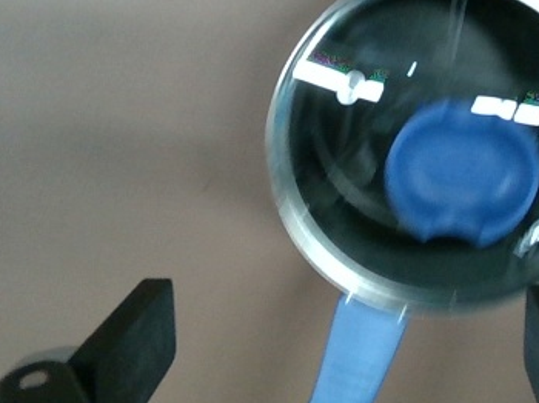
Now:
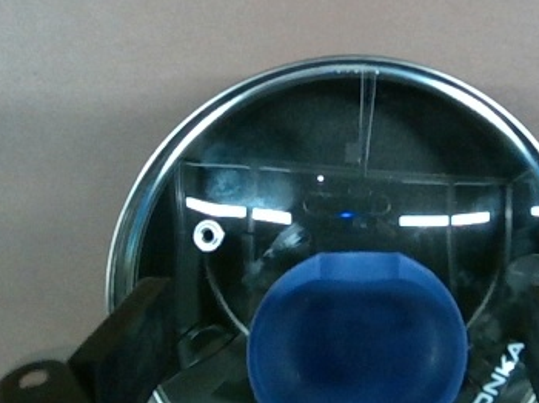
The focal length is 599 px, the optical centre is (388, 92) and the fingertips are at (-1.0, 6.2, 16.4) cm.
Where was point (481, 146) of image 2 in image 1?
out of view
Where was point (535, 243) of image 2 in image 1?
out of view
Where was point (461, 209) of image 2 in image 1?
[525, 102]
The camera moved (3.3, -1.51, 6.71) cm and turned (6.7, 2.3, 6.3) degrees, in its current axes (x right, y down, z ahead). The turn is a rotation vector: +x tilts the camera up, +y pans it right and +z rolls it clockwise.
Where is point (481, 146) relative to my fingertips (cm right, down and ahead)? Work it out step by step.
In image 1: out of view, so can't triangulate
Depth by eye ≈ 26.0 cm
Right of the camera = (x − centre x) × depth / focal length = (481 − 388) × 26.0 / 599 = 4.0 cm
Down from the camera = (y − centre y) × depth / focal length = (146 − 92) × 26.0 / 599 = 2.3 cm
From the fingertips = (right, down, depth) − fingertips = (4.0, 2.3, 26.0) − (-1.0, 6.2, 16.4) = (5.0, -3.9, 9.6) cm
Would the fingertips close on that exact spot? no
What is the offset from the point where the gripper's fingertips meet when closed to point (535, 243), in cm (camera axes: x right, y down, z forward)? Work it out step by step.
In image 1: out of view, so can't triangulate
Depth by eye ≈ 22.2 cm
Right of the camera = (x − centre x) × depth / focal length = (535 − 388) × 22.2 / 599 = 5.4 cm
Down from the camera = (y − centre y) × depth / focal length = (243 − 92) × 22.2 / 599 = 5.6 cm
From the fingertips = (right, down, depth) − fingertips = (5.4, 5.6, 22.2) − (-1.0, 6.2, 16.4) = (6.4, -0.6, 5.8) cm
Would the fingertips close on that exact spot? no
